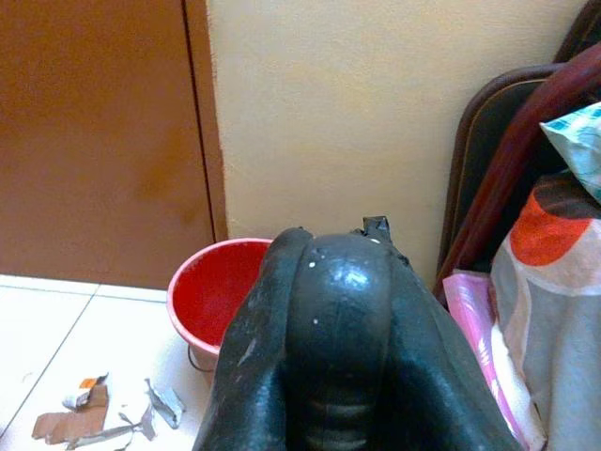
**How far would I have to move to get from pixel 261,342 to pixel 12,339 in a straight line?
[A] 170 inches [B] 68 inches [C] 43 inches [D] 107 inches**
[C] 43 inches

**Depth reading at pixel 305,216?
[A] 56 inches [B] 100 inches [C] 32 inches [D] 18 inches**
[C] 32 inches

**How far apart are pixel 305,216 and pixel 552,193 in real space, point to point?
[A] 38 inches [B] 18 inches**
[B] 18 inches

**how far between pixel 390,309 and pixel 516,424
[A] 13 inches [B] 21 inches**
[B] 21 inches

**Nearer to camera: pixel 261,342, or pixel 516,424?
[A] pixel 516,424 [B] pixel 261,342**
[B] pixel 261,342

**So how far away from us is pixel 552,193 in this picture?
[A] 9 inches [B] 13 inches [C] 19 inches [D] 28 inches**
[C] 19 inches

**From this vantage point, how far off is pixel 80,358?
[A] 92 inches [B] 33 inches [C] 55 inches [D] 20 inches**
[B] 33 inches

